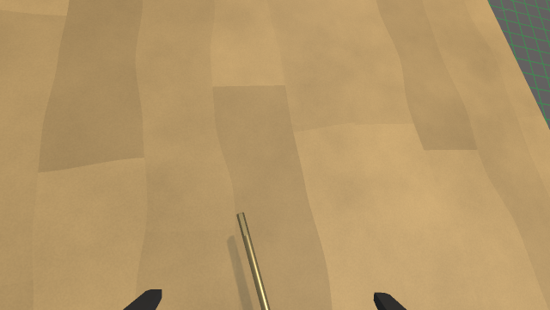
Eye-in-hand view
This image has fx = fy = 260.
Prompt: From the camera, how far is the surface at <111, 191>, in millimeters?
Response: 119 mm

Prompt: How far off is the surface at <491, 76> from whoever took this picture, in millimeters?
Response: 186 mm

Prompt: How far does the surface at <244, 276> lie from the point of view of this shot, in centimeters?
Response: 11.8 cm

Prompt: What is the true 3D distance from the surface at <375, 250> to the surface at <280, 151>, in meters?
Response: 0.071 m

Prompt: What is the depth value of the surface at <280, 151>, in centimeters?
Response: 14.0 cm

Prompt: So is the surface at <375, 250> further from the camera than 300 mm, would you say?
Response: nope

